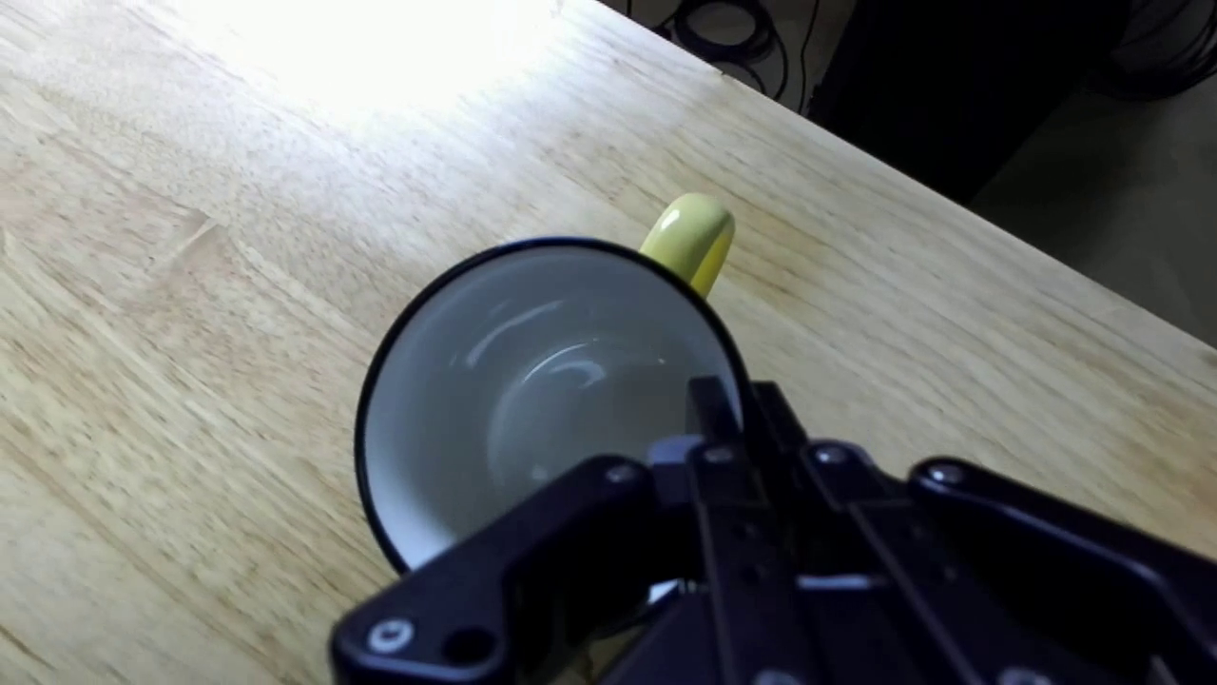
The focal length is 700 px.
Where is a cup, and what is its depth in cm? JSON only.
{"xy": [543, 353], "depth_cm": 19.0}
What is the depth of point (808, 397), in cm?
26.6
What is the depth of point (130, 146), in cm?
29.4
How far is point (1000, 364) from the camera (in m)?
0.273
